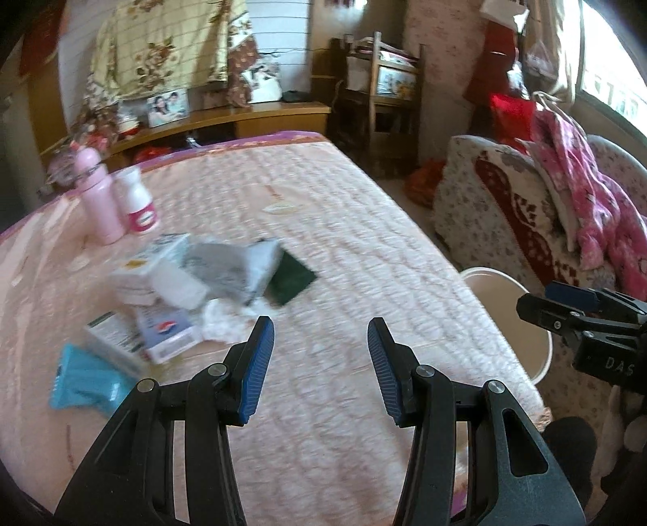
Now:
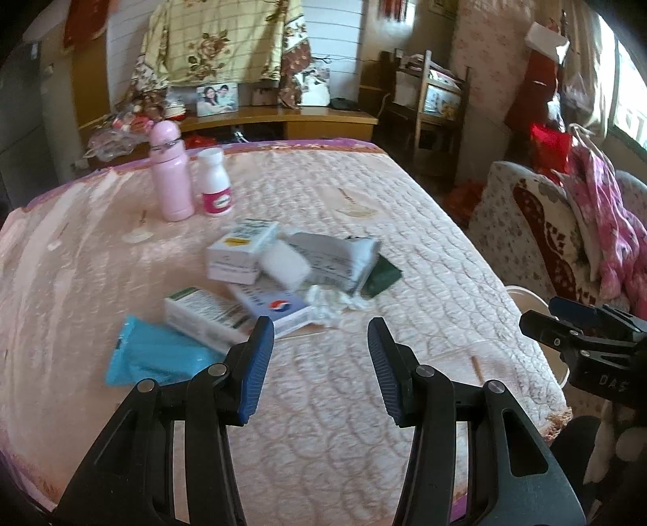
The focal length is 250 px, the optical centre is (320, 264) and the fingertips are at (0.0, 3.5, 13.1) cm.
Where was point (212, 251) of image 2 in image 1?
[114, 276]
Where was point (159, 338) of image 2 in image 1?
[88, 363]
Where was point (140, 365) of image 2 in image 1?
[75, 389]
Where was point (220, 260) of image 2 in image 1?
[121, 284]
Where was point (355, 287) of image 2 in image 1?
[253, 297]
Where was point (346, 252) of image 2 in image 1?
[240, 260]
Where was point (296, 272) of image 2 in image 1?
[180, 290]
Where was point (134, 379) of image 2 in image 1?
[73, 402]
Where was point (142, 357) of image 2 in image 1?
[77, 382]
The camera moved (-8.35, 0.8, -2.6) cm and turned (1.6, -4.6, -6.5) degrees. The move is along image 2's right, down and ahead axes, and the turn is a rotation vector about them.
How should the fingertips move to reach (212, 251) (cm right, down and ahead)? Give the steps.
Same point in image 1: (114, 276)
Lens distortion: too large to triangulate
Estimated depth ≈ 22.5 cm
Right of the camera ≈ -10.4 cm
Down from the camera ≈ -1.3 cm
From the fingertips = (right, down, depth) - fingertips = (-10.4, -1.3, 22.5) - (0.0, 3.5, 13.1) = (-10.4, -4.8, 9.4) cm
Between the fingers? no
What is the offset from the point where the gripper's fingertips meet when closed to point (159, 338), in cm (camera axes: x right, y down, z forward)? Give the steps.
Same point in image 1: (88, 363)
Lens distortion: too large to triangulate
Estimated depth ≈ 20.2 cm
Right of the camera ≈ -15.9 cm
Down from the camera ≈ 7.3 cm
From the fingertips = (right, down, depth) - fingertips = (-15.9, 7.3, 20.2) - (0.0, 3.5, 13.1) = (-15.9, 3.8, 7.1) cm
Between the fingers? no
